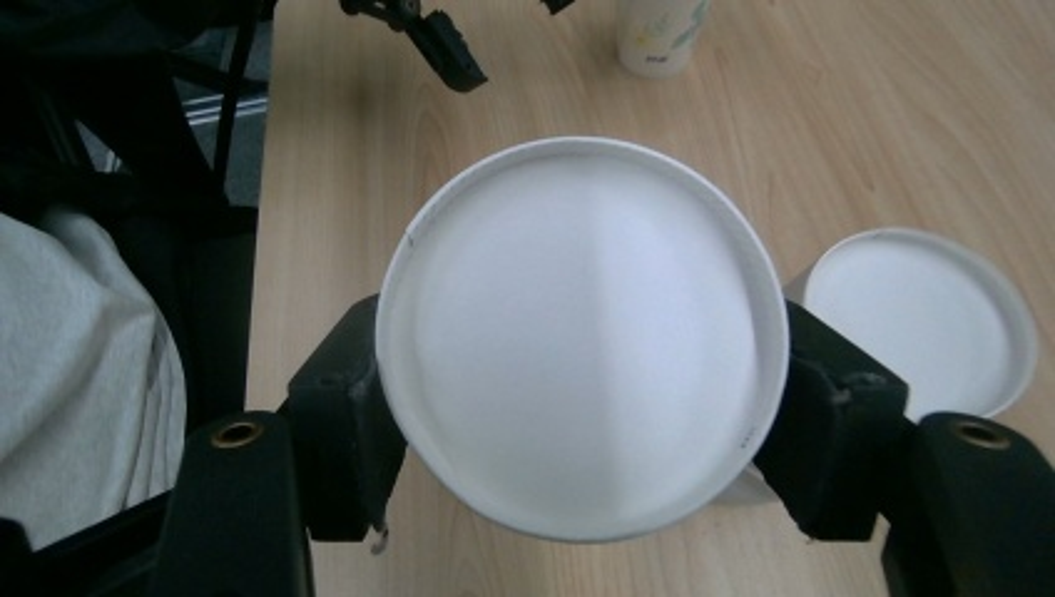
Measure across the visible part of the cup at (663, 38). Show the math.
Physical size ≈ 5.2 cm
Edges: (618, 38), (695, 38)
Apparent size = 695 − 618 = 77 px
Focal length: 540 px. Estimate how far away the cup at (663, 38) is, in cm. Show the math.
Depth = focal length × physical size ÷ apparent size = 540 × 5.2 ÷ 77 = 36.5 cm
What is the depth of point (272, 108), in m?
0.424
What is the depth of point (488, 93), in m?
0.408
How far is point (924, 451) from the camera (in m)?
0.064
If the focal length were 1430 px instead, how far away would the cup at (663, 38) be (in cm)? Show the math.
Depth = focal length × physical size ÷ apparent size = 1430 × 5.2 ÷ 77 = 96.6 cm
